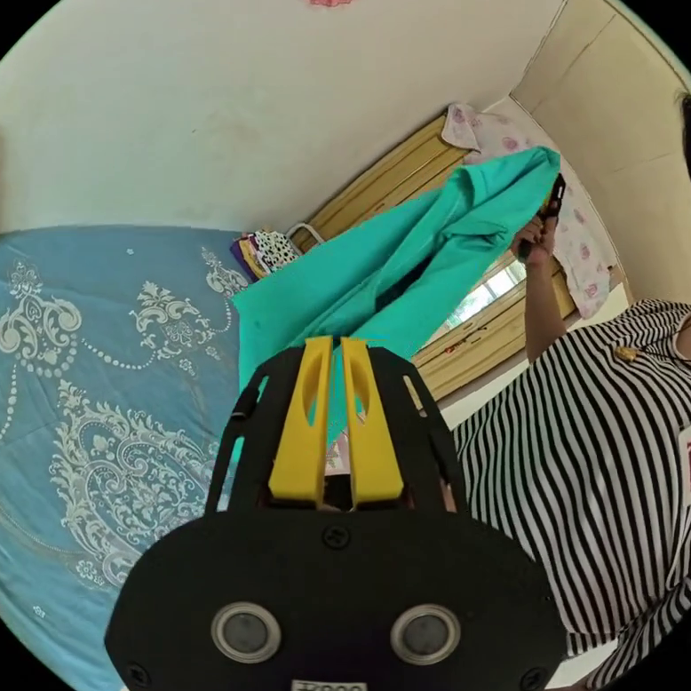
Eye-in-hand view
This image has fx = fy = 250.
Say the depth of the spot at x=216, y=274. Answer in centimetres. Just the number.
108

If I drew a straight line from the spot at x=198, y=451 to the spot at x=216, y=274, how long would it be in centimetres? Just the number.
85

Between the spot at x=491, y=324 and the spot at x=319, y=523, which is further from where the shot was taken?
spot at x=491, y=324

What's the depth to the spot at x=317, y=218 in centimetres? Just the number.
208

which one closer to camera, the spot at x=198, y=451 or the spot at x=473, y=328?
spot at x=198, y=451

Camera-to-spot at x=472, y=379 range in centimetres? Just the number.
239

